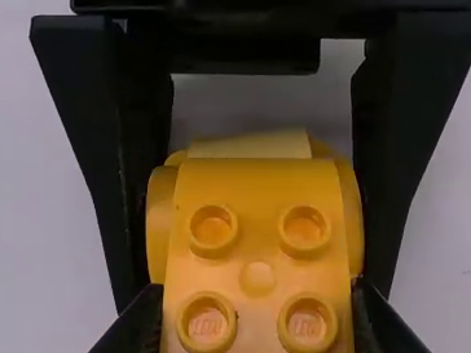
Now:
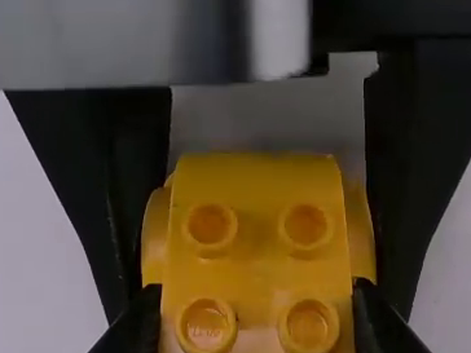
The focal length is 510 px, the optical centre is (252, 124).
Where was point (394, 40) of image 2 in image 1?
moved
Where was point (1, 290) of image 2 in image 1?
[51, 279]
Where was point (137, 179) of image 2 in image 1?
moved
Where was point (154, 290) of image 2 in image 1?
on the gripper
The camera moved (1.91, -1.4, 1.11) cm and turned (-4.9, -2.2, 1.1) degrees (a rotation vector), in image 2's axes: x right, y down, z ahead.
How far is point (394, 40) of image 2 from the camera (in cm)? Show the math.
Same point in image 1: it moved, so can't triangulate
Depth by eye: about 9.3 cm
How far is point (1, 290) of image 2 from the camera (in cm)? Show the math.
Same point in image 1: (51, 279)
Lens distortion: small
Without the rotation = (51, 279) rotated by (4.9, 2.2, -1.1) degrees = (80, 234)
Disparity in x = 80 - 1 = 79 px
Pixels from centre = 80 - 252 = -172 px
Depth = (focal length * move right - pixels from centre * move ahead) / disparity = (510 * 1.91 - (-172) * 1.11) / 79 = (974.1 - (-190.92)) / 79 = 1165.02 / 79 = 14.7 cm
